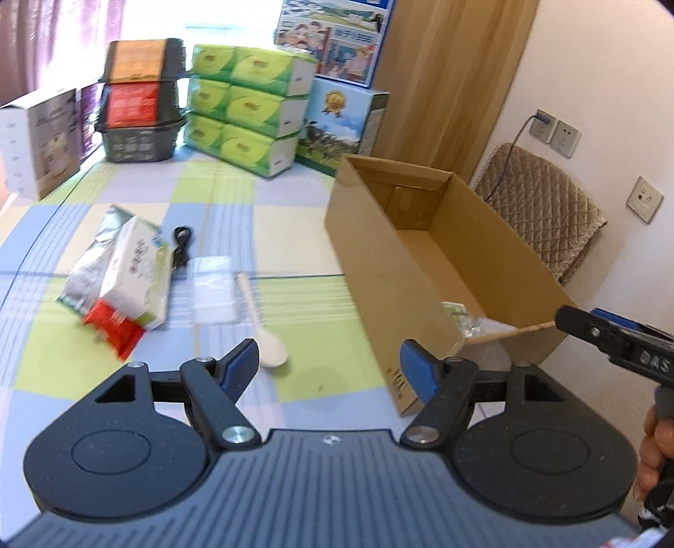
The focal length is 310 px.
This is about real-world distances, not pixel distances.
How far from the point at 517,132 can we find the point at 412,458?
105.1cm

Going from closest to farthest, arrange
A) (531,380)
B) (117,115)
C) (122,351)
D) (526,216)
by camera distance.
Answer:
(531,380)
(122,351)
(117,115)
(526,216)

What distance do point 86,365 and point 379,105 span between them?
0.68 metres

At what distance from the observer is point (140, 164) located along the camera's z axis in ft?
1.78

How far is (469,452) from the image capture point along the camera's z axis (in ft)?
0.17

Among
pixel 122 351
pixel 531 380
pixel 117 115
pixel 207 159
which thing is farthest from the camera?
pixel 207 159

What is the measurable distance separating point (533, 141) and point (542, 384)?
963mm

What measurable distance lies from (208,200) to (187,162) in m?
0.17

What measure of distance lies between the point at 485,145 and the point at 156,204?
99.5cm

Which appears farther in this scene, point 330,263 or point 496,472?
point 330,263

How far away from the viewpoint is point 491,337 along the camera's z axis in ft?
0.71

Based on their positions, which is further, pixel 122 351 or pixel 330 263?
pixel 330 263

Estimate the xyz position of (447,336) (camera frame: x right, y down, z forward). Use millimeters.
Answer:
(90, 53, 227)

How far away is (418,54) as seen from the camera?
0.66 metres

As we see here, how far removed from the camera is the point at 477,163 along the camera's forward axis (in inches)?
38.19

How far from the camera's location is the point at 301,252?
1.496ft

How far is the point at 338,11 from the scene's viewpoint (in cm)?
47.6

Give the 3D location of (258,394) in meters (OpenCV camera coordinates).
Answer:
(-0.069, 0.121, 0.278)

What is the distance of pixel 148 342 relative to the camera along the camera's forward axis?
0.929 feet

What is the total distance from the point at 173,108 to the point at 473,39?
800 mm

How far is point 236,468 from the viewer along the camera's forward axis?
0.160 ft

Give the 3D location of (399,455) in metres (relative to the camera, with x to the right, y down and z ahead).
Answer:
(0.014, 0.037, 0.054)

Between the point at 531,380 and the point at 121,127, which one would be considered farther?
the point at 121,127
